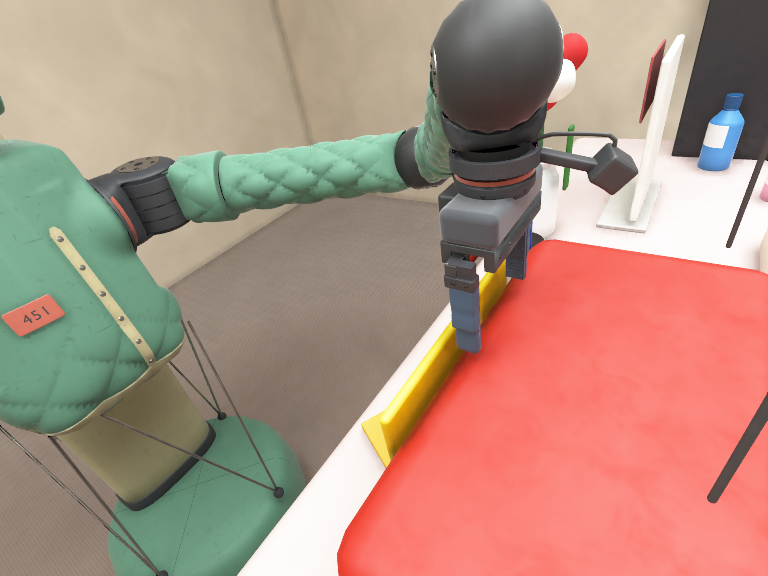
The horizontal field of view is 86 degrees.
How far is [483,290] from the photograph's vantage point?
438 mm

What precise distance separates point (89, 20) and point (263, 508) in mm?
2288

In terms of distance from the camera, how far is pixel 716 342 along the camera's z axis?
0.355 m

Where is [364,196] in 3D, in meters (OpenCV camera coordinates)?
(-0.151, -0.708, 3.186)

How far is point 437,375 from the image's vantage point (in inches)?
15.08

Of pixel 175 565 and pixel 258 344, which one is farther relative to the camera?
pixel 258 344

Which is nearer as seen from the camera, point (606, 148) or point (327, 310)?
point (606, 148)

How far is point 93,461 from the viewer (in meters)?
1.003

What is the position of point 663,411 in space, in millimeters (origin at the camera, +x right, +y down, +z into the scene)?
(211, 93, 311)

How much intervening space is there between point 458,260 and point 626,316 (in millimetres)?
197

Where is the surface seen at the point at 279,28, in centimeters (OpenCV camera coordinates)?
(-70.5, -175.1, 278.0)

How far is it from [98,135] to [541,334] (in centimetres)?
243.9

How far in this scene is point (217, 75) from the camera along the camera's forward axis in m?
2.500

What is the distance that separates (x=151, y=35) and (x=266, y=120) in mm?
821

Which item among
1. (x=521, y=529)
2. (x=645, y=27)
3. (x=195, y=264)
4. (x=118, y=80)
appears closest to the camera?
(x=521, y=529)

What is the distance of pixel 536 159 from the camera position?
0.300 metres

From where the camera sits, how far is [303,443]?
1.481 metres

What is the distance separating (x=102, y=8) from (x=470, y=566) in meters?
2.674

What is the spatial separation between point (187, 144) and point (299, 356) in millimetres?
1519

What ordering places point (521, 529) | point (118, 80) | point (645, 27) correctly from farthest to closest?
point (118, 80) > point (645, 27) > point (521, 529)

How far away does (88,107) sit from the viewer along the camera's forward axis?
6.582ft

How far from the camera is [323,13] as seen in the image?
8.347 feet

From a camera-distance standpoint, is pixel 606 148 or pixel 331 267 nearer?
pixel 606 148
